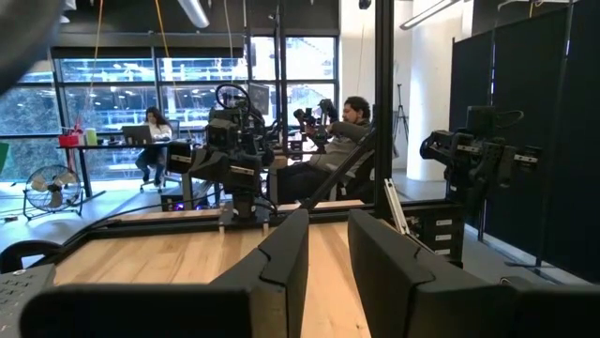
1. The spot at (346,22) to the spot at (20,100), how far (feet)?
14.3 ft
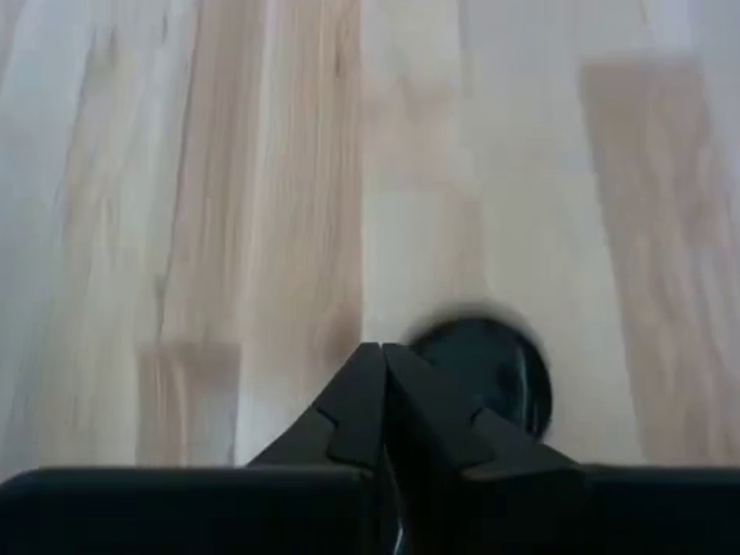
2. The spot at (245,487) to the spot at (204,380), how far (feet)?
0.5 ft
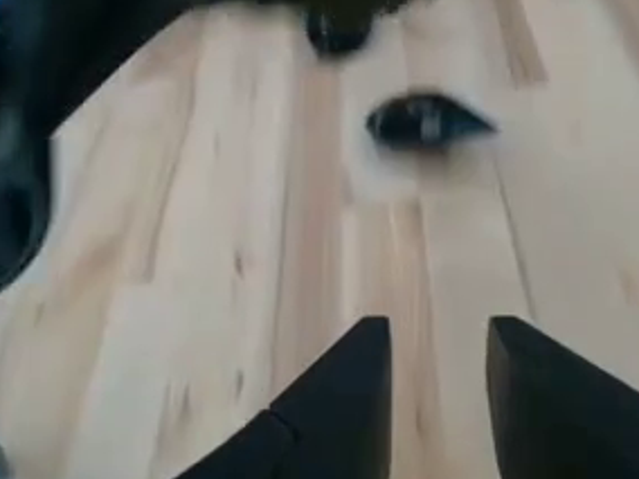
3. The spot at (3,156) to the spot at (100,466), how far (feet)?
0.6 ft
